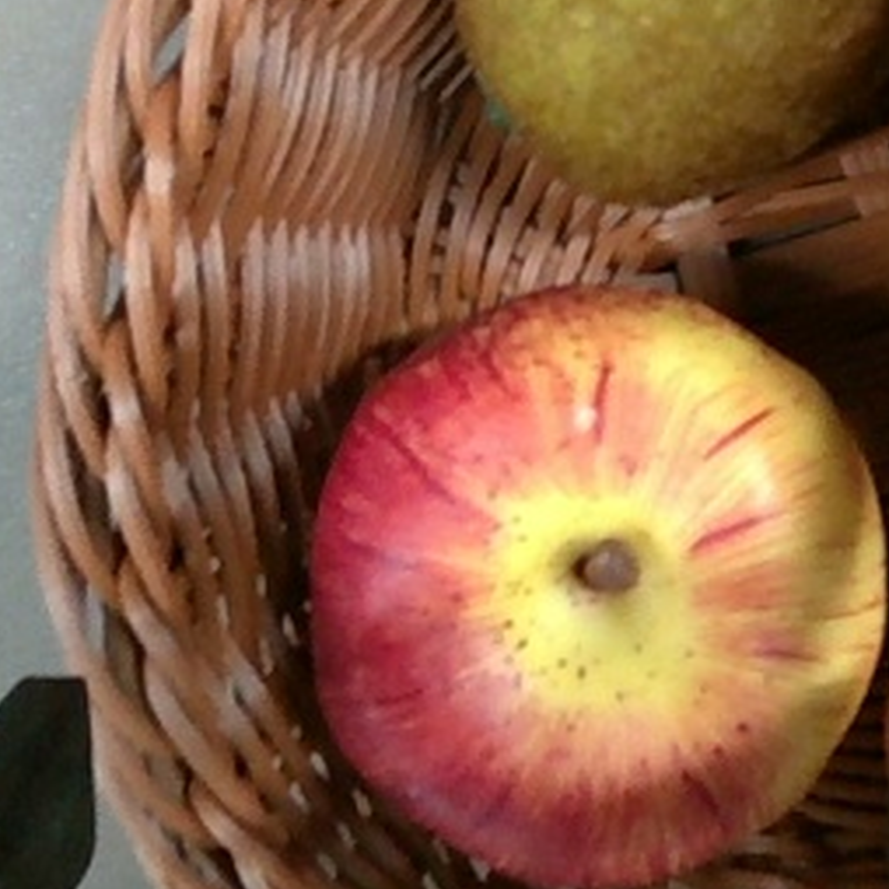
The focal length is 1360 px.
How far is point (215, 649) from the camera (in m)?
0.166
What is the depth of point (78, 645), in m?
0.156
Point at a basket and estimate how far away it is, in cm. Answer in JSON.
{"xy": [299, 194], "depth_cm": 17.8}
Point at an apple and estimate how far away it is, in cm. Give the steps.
Pixel: (603, 544)
Opposite edges: (598, 285), (598, 887)
Apparent span = 887 - 285 = 602 px
Real span: about 6.8 cm
Distance from the camera = focal length * real span / apparent span = 1360 * 6.8 / 602 = 15.4 cm
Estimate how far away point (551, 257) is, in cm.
20.8
